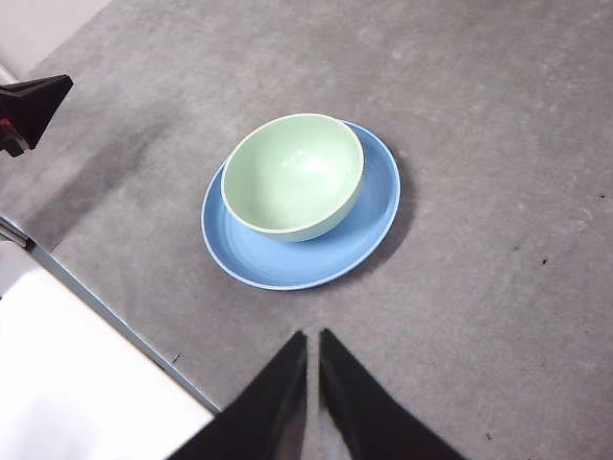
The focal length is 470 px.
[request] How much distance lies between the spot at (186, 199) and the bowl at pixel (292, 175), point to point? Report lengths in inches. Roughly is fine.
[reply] Roughly 5 inches.
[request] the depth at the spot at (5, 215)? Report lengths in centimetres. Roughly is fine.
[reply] Roughly 58 centimetres.
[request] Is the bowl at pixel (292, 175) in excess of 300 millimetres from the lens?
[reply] Yes.
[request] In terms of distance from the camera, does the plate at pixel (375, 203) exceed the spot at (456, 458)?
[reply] Yes.
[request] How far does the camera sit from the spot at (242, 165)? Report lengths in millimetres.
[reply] Roughly 464 millimetres.
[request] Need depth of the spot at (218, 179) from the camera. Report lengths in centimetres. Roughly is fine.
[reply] Roughly 49 centimetres.
